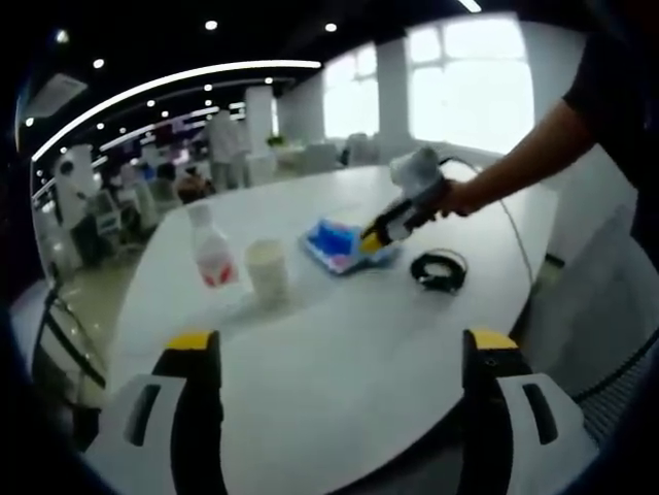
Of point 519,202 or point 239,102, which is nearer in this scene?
point 519,202

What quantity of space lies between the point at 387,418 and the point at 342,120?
4495mm

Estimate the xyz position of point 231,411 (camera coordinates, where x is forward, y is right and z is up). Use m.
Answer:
(0.165, -0.118, -0.186)

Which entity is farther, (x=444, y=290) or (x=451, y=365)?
(x=444, y=290)

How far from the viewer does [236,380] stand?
20.5cm

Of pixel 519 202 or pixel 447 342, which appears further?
pixel 519 202

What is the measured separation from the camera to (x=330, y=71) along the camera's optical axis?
11.749 feet

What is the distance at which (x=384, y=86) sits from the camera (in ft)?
8.77

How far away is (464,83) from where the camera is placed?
171.7 cm

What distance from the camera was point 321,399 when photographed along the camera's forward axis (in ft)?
0.63

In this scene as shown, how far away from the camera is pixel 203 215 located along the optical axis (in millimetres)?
238

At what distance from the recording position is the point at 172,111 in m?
3.60

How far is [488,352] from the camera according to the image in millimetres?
73

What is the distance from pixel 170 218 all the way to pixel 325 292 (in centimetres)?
83.7

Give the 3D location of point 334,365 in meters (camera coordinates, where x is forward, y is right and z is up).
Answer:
(0.231, -0.005, -0.146)

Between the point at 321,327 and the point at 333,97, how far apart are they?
15.416 ft

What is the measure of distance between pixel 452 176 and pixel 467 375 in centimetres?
133.5

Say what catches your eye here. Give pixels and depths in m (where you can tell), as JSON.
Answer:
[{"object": "white paper cup", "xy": [268, 270], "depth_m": 0.292}, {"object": "packet", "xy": [338, 241], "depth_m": 0.432}, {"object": "clear plastic bottle", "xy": [210, 251]}, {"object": "white round table", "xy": [340, 361], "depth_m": 0.236}, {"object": "coiled black cable", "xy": [438, 270]}]
